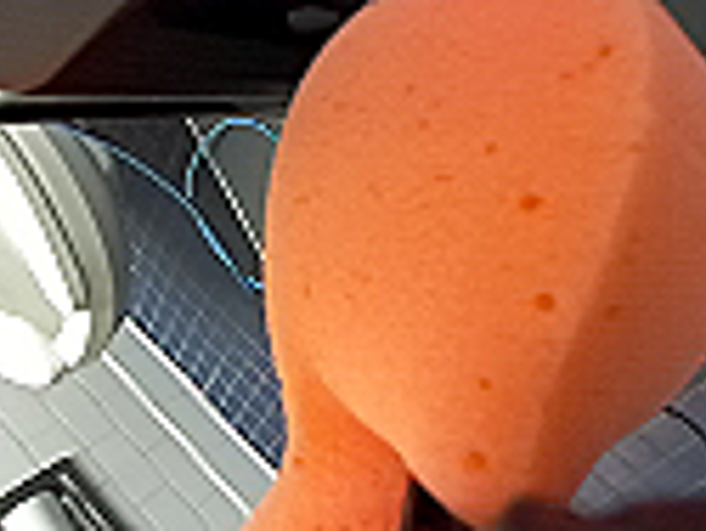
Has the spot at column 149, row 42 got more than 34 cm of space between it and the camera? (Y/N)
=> N
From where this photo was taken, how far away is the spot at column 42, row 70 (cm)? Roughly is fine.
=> 12 cm
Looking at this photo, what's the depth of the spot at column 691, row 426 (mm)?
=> 667 mm
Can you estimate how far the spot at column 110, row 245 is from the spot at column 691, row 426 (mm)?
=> 816 mm
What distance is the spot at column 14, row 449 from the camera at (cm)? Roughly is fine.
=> 104 cm
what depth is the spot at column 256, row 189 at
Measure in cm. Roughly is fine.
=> 53 cm
